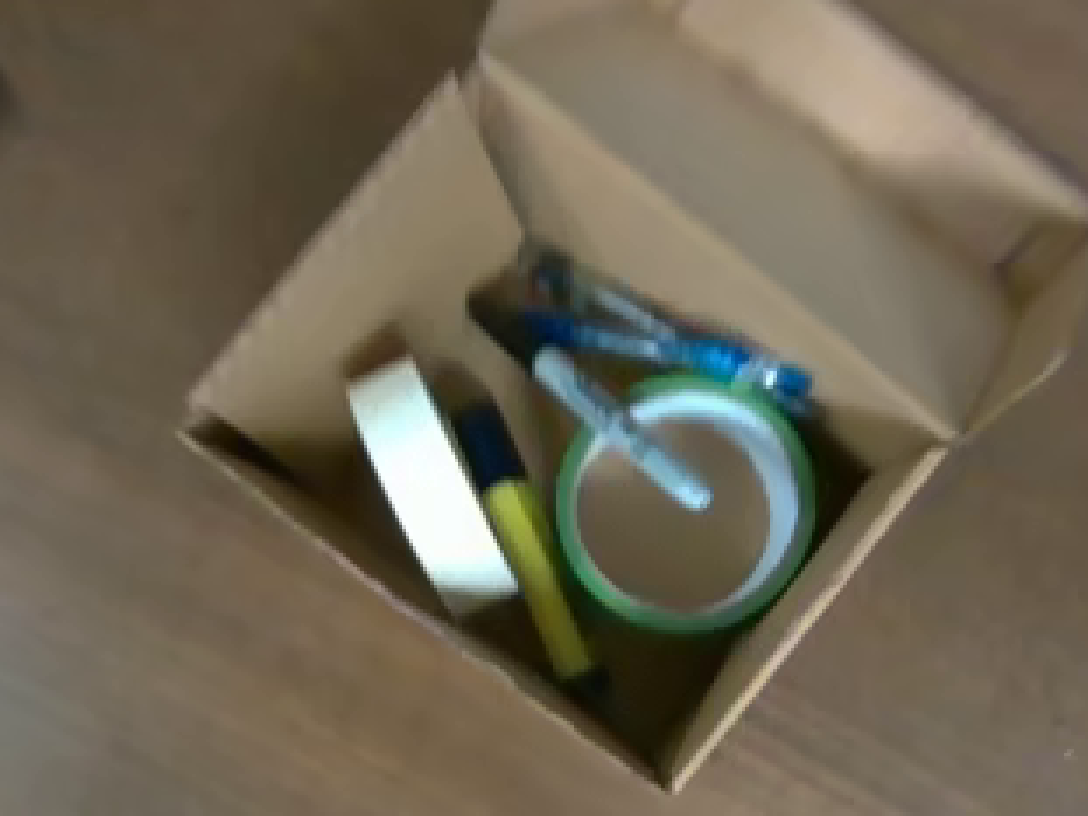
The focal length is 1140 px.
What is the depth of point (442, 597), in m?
0.423
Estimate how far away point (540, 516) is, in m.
0.427
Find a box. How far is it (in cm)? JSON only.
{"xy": [683, 124], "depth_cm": 40.2}
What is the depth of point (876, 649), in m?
0.440
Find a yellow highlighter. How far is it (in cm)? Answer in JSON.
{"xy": [530, 523], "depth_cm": 42.0}
